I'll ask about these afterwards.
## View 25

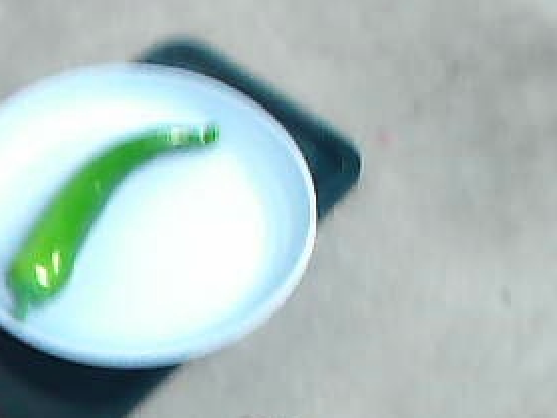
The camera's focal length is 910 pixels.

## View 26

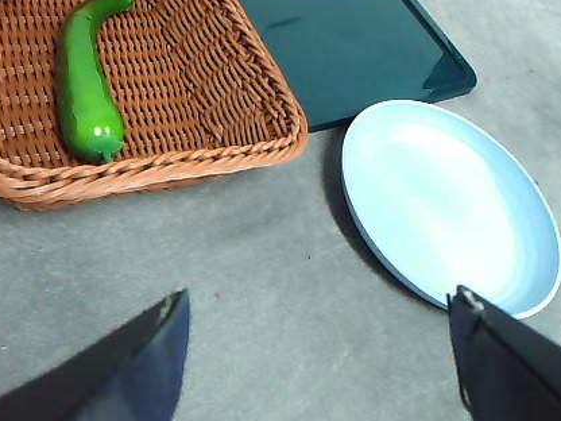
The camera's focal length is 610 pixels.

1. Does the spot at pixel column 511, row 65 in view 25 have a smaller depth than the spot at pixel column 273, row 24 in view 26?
No.
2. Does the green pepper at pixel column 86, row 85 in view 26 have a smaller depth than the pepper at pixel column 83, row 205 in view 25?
Yes.
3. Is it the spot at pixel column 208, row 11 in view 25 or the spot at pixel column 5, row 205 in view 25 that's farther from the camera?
The spot at pixel column 208, row 11 in view 25.
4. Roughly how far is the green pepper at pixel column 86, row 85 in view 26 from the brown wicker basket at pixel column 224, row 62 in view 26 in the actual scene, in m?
0.097 meters.
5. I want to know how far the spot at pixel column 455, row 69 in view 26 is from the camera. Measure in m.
0.606 meters.
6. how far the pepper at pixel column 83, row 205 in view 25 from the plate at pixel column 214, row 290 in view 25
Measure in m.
0.085 meters.
